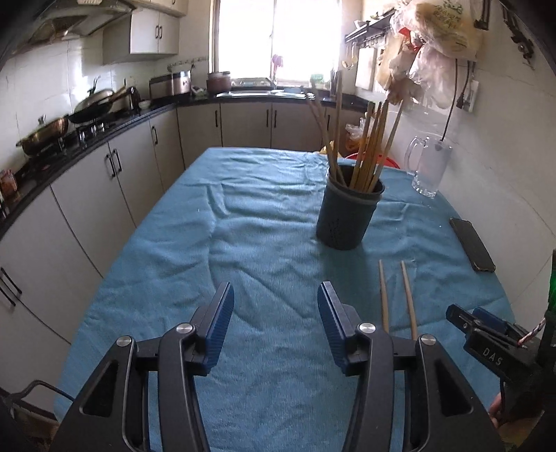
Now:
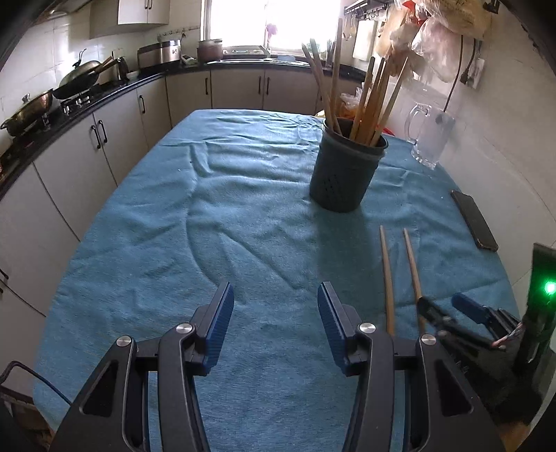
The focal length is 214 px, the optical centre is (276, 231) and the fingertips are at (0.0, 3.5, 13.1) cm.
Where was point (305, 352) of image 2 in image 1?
[312, 369]
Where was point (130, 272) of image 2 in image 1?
[159, 302]
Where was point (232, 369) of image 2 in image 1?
[251, 384]
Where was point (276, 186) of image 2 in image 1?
[286, 227]
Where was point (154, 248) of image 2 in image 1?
[180, 281]
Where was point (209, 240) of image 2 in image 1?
[230, 276]
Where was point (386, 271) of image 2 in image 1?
[383, 300]
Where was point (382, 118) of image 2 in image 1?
[384, 150]
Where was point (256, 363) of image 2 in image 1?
[271, 378]
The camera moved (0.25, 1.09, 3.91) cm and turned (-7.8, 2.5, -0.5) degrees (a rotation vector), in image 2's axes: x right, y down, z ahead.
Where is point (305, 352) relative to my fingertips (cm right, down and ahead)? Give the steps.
Same point in image 1: (312, 369)
Lens distortion: too large to triangulate
Depth by eye ≈ 15.5 cm
Right of the camera ≈ 2.4 cm
Down from the camera ≈ 9.9 cm
From the fingertips = (right, down, depth) − fingertips = (2.4, 9.9, 15.5) − (0.0, 3.5, 13.1) = (2.4, 6.4, 2.4) cm
Between the fingers? no
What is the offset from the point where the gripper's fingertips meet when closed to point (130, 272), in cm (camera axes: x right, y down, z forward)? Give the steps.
Same point in image 1: (159, 302)
Lens distortion: too large to triangulate
Depth by eye ≈ 18.1 cm
Right of the camera ≈ -15.1 cm
Down from the camera ≈ 4.2 cm
From the fingertips = (right, down, depth) − fingertips = (-15.1, 4.2, 18.1) − (0.0, 3.5, 13.1) = (-15.1, 0.7, 5.0) cm
Between the fingers? no
